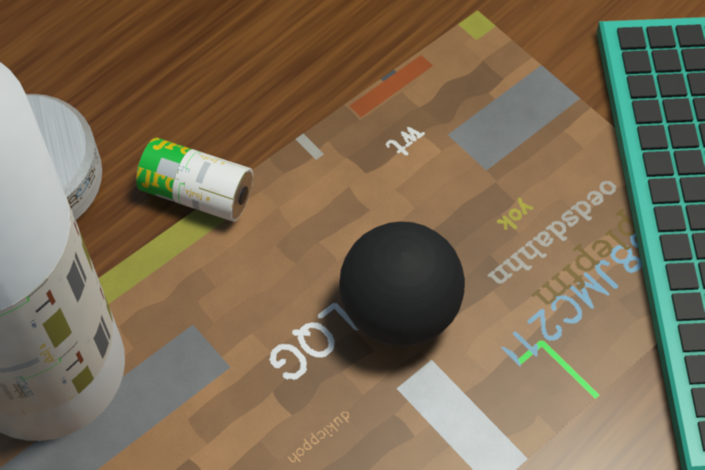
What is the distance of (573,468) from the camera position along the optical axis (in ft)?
2.116

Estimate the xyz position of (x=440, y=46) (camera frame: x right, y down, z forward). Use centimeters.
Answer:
(5.7, -12.3, 78.2)

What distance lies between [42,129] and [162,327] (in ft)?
0.454

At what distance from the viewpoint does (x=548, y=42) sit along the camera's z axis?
785 mm

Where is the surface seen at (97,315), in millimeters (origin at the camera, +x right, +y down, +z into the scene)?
(-127, 40, 600)

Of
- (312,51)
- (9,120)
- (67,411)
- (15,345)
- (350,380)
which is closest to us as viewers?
(9,120)

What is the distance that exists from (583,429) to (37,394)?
29.0 cm

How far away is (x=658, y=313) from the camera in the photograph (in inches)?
26.62

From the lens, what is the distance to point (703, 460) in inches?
24.92

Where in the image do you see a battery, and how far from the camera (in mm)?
[194, 179], 695 mm

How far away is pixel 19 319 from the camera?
0.531 m

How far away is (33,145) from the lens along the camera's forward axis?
47.5cm

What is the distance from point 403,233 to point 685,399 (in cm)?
17.8

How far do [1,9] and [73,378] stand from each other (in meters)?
0.306

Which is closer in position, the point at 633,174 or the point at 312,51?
the point at 633,174

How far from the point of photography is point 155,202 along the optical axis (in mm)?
724

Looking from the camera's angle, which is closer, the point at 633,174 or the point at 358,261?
the point at 358,261

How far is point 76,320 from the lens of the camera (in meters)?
0.572
